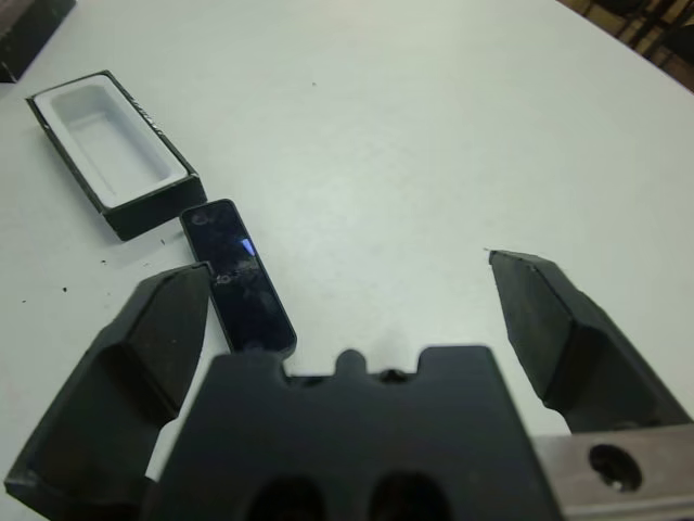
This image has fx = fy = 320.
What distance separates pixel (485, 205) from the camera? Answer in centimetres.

About 22.3 cm from the camera.

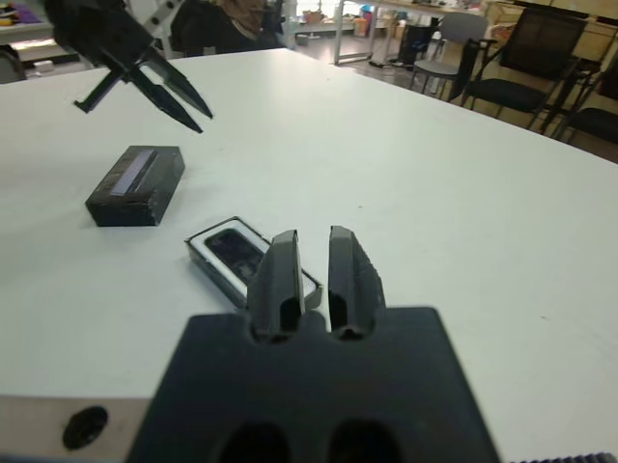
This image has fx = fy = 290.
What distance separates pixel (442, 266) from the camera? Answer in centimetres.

About 25.3 cm from the camera.

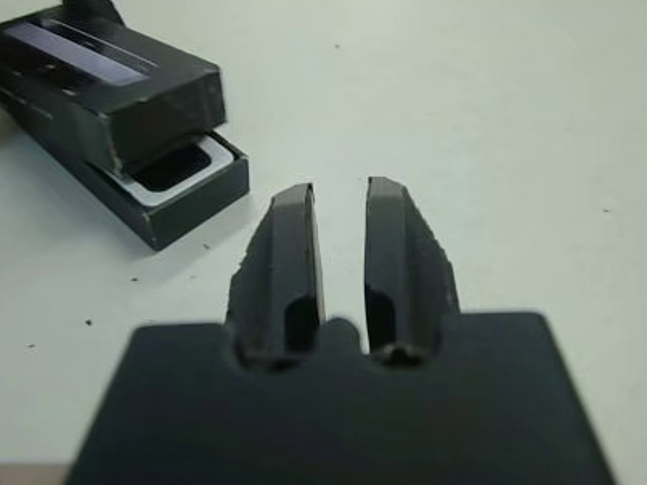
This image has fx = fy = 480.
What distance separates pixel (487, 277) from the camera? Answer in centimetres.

About 19.7 cm from the camera.

